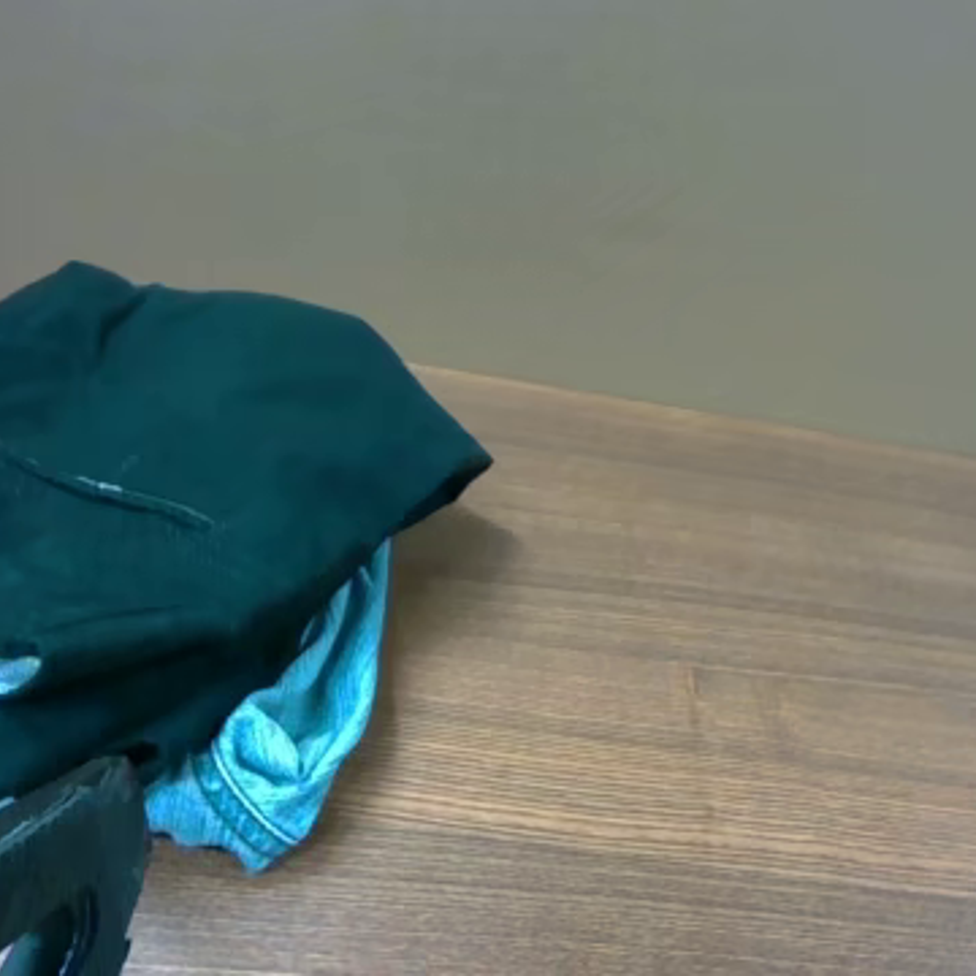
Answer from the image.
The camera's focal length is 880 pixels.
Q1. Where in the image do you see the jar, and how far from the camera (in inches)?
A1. No jar visible.

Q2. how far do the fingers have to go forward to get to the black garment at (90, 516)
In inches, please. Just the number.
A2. 8.1

